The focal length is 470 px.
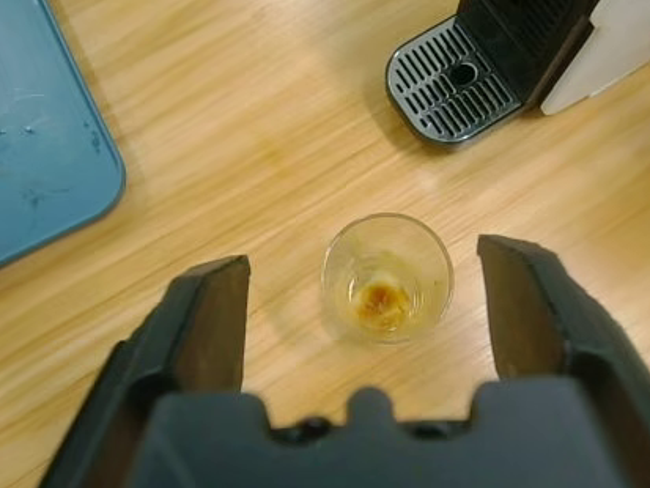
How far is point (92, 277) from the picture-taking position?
33.9cm

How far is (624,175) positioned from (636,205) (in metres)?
0.024

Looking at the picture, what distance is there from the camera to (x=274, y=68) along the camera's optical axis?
1.237ft

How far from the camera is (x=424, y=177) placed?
349 millimetres

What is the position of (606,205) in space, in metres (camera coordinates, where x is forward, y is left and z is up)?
(0.337, -0.208, 0.029)

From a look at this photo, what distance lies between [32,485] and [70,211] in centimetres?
18.7

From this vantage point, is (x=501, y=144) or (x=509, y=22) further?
(x=501, y=144)

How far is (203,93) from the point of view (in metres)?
0.374

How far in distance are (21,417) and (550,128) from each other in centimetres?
42.8

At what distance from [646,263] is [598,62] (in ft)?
0.471

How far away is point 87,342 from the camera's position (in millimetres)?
327

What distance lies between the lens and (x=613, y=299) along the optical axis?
1.043ft

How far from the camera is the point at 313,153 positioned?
35.7cm

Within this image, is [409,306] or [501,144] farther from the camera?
[501,144]

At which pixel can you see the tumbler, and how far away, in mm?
(389, 279), 328 mm

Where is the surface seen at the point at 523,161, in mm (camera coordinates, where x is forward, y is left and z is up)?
(349, -149, 62)

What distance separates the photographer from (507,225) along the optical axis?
0.336 meters
